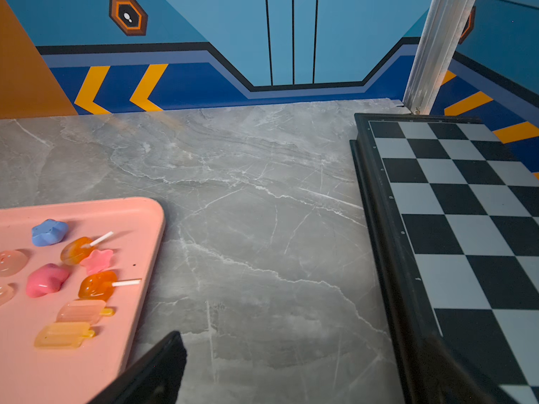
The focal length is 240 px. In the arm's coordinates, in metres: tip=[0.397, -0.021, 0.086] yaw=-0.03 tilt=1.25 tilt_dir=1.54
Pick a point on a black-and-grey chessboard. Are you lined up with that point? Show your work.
Black-and-grey chessboard: at (503, 240)
Where the gripper would land if lowered vertically: (301, 385)
Error right in the picture: about 0.148 m
Error up in the picture: about 0.079 m
Picture right, in the arm's axes = (cos(yaw), sin(yaw)) = (cos(-0.03), sin(-0.03)) = (1.000, -0.030)
Picture up, in the arm's axes = (-sin(yaw), cos(yaw)) = (0.030, 1.000)
Move = error right * picture right + error up * picture up = 0.148 * (1.000, -0.030) + 0.079 * (0.030, 1.000) = (0.150, 0.075) m
Target = tip + move = (0.397, -0.021) + (0.150, 0.075) = (0.547, 0.054) m
Length of the move = sqrt(0.150^2 + 0.075^2) = 0.168 m
Lined up (within 0.02 m)? 0.168 >= 0.02, so no
